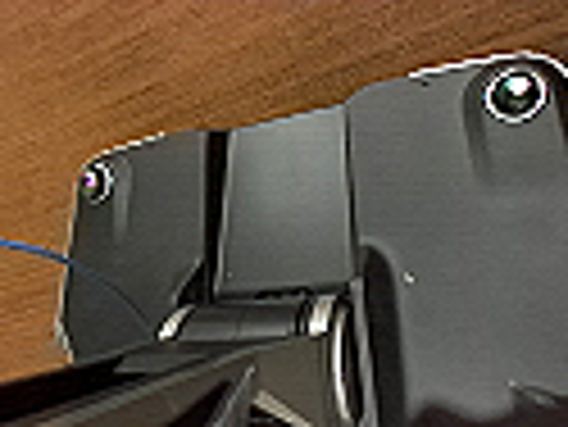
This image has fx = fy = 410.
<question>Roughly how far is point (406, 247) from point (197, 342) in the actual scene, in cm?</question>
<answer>Best guess: 22.0 cm.</answer>
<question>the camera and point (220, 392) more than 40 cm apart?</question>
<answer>no</answer>
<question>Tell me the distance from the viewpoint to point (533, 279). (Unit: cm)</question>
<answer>It's 36.5 cm away.</answer>
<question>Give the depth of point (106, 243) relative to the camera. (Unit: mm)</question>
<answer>Point (106, 243) sits about 585 mm away.</answer>
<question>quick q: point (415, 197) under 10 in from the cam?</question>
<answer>no</answer>
